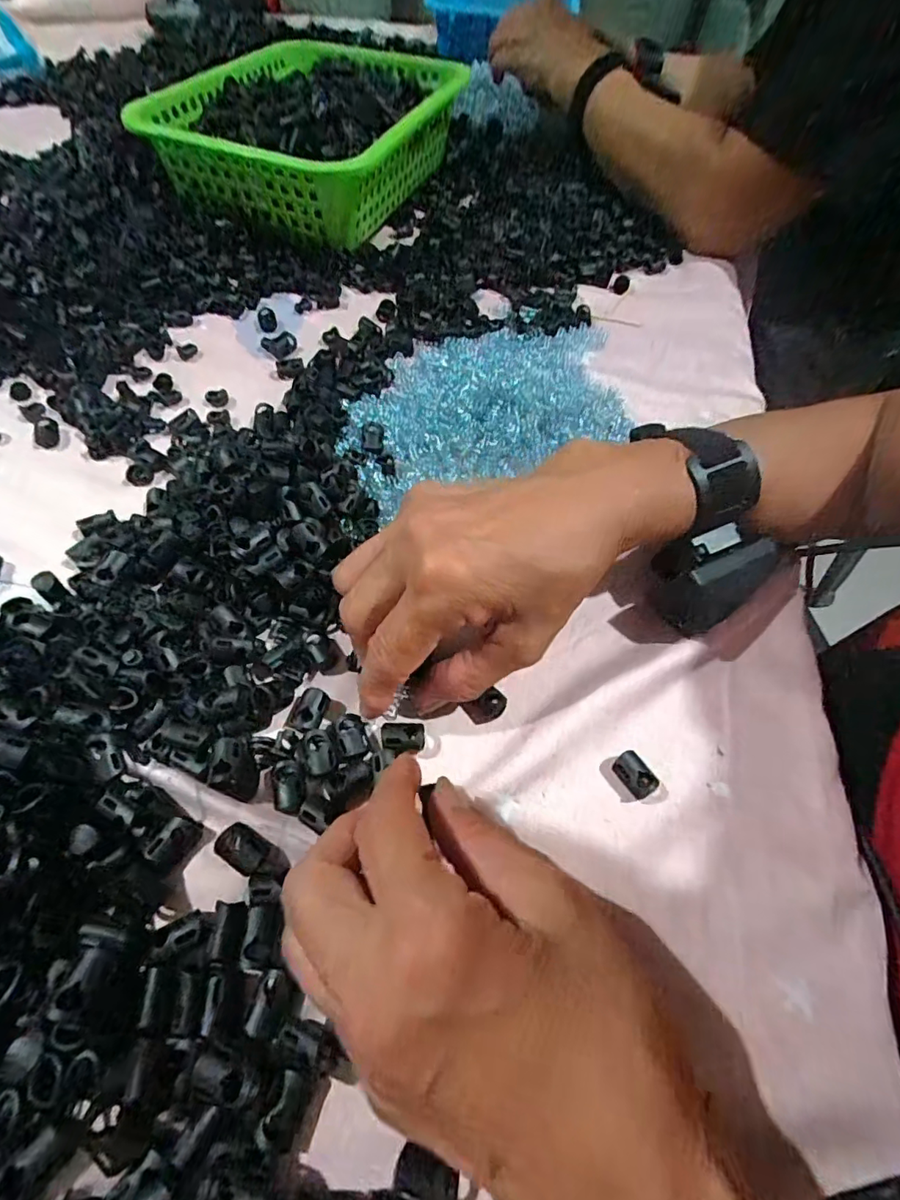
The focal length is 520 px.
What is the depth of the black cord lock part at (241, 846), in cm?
21.3
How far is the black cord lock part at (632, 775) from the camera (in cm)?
23.8
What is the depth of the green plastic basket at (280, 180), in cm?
51.1
